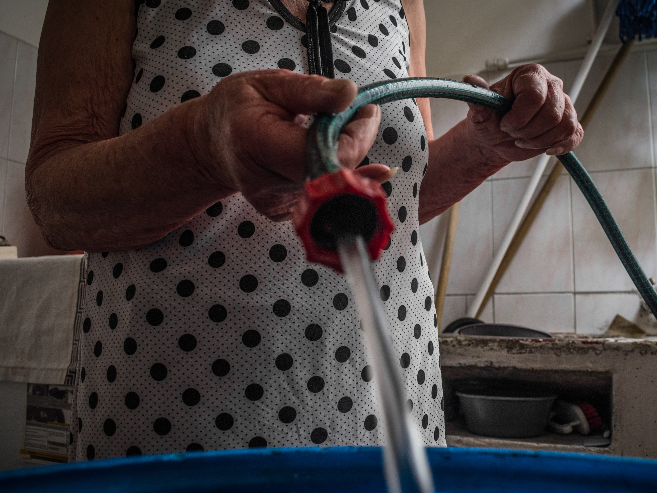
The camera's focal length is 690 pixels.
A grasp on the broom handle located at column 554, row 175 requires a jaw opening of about 0.02 m.
